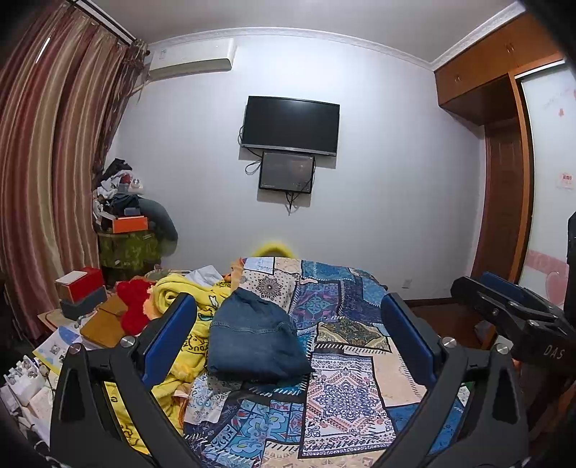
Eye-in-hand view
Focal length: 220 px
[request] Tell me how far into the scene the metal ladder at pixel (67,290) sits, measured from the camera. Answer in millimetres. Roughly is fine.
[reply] metal ladder not found
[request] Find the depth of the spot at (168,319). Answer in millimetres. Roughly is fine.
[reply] 88
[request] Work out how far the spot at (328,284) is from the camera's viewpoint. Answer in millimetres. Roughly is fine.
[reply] 904
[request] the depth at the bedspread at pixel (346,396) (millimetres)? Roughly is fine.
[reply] 371
